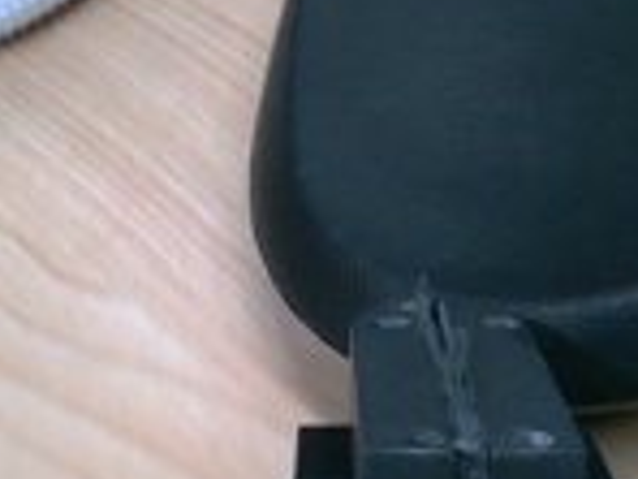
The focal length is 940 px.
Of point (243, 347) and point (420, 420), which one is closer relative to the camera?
point (420, 420)

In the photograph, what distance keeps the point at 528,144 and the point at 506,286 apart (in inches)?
0.99

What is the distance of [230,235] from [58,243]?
0.03 meters

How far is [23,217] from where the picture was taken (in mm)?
172

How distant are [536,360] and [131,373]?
7.6 cm

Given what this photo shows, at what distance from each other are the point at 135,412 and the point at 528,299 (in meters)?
0.07

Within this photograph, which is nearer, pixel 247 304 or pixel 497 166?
pixel 497 166

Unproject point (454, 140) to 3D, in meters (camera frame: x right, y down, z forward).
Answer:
(0.018, -0.013, 0.122)

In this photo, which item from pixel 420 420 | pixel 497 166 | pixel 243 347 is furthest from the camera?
pixel 243 347

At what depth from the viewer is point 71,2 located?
21.1 cm

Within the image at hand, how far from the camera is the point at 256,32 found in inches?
7.41

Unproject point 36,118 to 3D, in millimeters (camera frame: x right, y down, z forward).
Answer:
(-55, -23, 189)

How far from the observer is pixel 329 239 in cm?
11.5

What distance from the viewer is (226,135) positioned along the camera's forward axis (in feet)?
0.56

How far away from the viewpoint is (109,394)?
14.3 cm

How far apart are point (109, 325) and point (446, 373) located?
0.08m

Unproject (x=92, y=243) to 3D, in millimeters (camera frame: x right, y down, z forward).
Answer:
(-39, 1, 164)

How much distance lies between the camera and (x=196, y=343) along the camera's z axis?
145 mm

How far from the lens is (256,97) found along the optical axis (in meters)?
0.18

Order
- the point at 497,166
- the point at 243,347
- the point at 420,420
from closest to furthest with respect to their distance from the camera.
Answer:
1. the point at 420,420
2. the point at 497,166
3. the point at 243,347

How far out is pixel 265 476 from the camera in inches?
5.00
